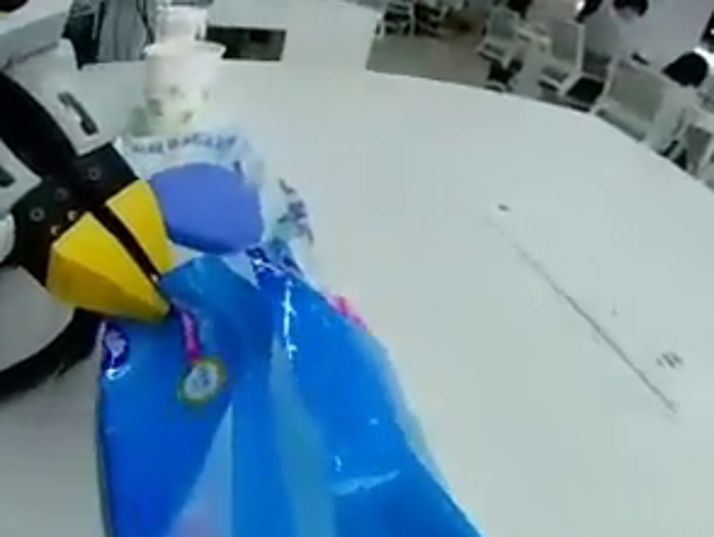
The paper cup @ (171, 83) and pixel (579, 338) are 37.0 cm apart.
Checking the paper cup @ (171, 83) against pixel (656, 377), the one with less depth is pixel (656, 377).
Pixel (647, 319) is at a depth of 32.7 cm.
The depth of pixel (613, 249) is 41.9 cm.
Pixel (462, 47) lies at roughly 505.9 cm from the camera.
